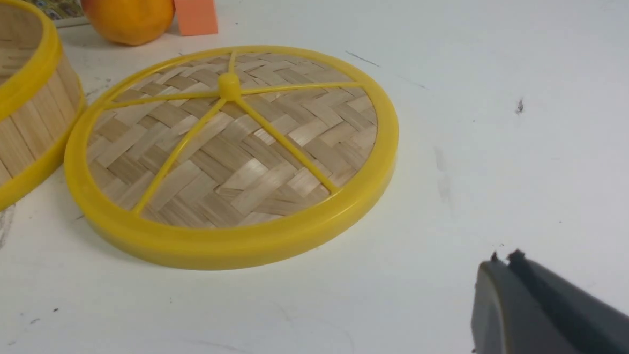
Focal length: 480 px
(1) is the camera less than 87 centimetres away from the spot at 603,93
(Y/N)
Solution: Y
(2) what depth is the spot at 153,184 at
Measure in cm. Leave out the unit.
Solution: 27.8
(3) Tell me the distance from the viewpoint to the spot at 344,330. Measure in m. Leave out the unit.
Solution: 0.236
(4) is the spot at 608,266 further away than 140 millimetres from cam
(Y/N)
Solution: Y
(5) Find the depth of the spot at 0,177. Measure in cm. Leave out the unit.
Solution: 29.7
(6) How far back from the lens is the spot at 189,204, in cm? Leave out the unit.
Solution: 26.9
